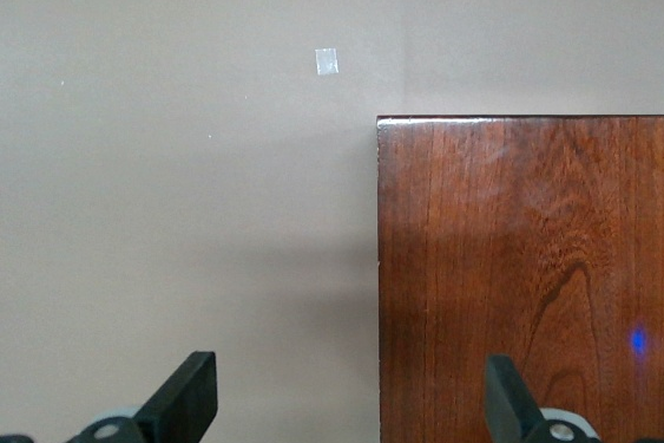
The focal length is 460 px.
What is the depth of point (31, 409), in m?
0.582
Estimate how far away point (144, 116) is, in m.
0.545
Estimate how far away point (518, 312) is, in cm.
35.9
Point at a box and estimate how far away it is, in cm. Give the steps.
Position in the image: (531, 282)
Edges: (543, 117), (543, 404)
Span in pixels = 404 - 117 = 287 px
True span ~ 22.9 cm
Distance = focal length * true span / span in pixels = 460 * 22.9 / 287 = 36.7 cm
